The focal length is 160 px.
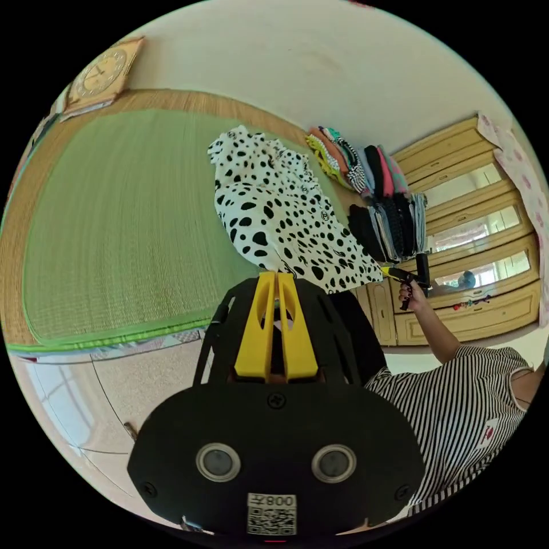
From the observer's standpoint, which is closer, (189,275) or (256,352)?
(256,352)

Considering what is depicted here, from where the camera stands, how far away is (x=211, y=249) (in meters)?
0.332

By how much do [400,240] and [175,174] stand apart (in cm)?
120.6

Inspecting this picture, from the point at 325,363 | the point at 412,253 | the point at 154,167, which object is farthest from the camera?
the point at 412,253

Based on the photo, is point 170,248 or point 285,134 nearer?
point 170,248

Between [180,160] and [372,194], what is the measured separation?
3.941ft

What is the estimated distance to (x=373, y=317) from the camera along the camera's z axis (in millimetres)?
1541

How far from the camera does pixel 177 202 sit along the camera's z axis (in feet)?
1.007

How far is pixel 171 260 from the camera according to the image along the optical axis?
0.279 m

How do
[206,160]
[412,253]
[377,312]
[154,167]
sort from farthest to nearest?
[377,312] → [412,253] → [206,160] → [154,167]

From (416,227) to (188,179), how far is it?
4.002 ft

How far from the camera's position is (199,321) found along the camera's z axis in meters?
0.283

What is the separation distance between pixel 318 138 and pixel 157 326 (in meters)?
1.148

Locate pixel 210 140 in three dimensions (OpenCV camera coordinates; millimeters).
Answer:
(-216, -453, 381)

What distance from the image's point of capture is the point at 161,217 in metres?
0.281

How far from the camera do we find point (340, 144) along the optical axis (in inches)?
25.86

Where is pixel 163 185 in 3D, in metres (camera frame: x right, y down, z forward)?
(-0.271, -0.228, 0.291)

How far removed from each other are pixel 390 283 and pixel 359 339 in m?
1.265

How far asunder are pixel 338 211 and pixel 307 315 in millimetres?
772

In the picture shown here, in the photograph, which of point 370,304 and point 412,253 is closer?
point 412,253

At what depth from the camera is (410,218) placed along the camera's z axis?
2.621 feet

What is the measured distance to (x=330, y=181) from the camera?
0.775m

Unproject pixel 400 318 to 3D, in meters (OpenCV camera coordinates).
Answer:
(1.233, 0.379, 1.288)
